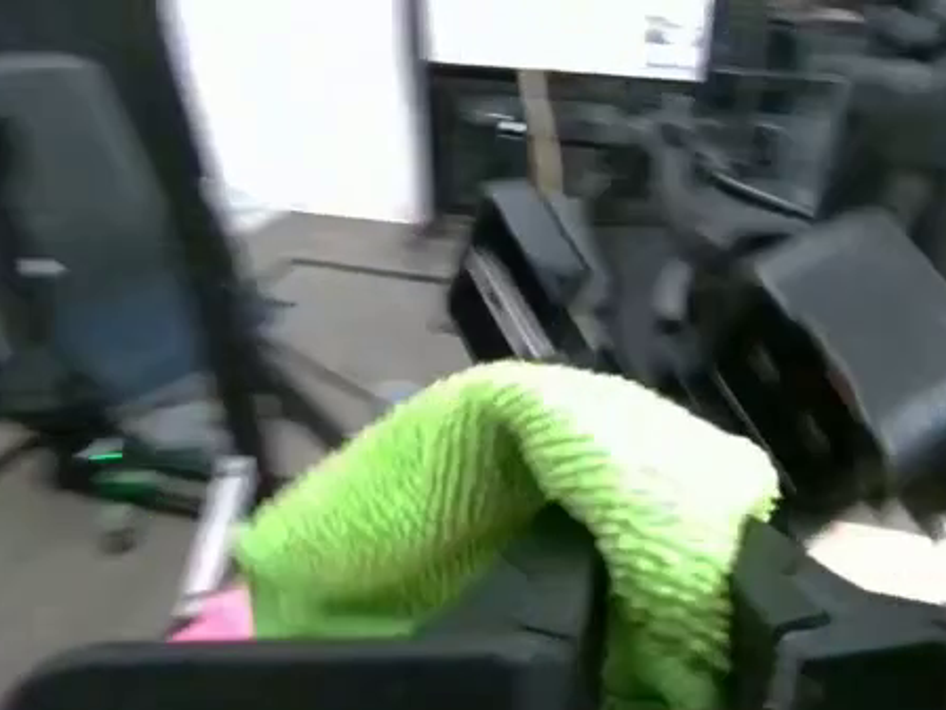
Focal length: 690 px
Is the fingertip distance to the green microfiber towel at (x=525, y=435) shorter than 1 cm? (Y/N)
N.

